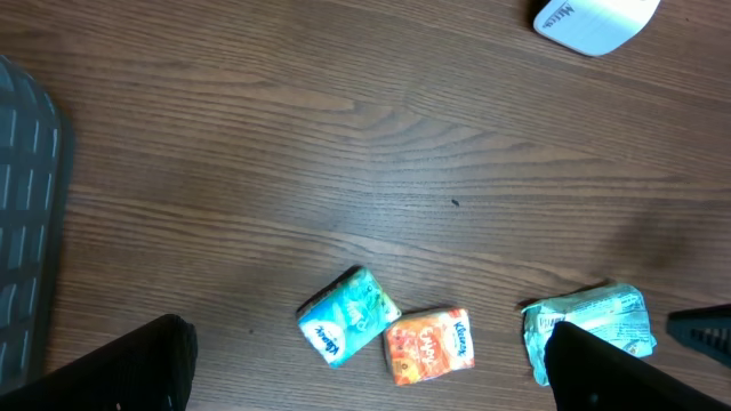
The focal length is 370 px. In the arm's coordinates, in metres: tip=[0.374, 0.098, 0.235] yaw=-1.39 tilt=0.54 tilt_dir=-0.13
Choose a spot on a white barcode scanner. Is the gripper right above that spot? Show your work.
White barcode scanner: at (587, 24)
Going straight down, the gripper lands at: (316, 258)
Gap right in the picture ≈ 0.245 m
Gap up in the picture ≈ 0.218 m
Picture right, in the arm's axes = (cos(yaw), sin(yaw)) = (cos(-1.39), sin(-1.39)) = (0.180, -0.984)
Picture up, in the arm's axes = (-sin(yaw), cos(yaw)) = (0.984, 0.180)
Move = gap right * picture right + gap up * picture up = 0.245 * (0.180, -0.984) + 0.218 * (0.984, 0.180) = (0.259, -0.202) m
New position = tip + move = (0.374, 0.098) + (0.259, -0.202) = (0.633, -0.104) m
Length of the move = sqrt(0.259^2 + (-0.202)^2) = 0.328 m
Lined up (within 0.02 m)? 0.328 >= 0.02, so no
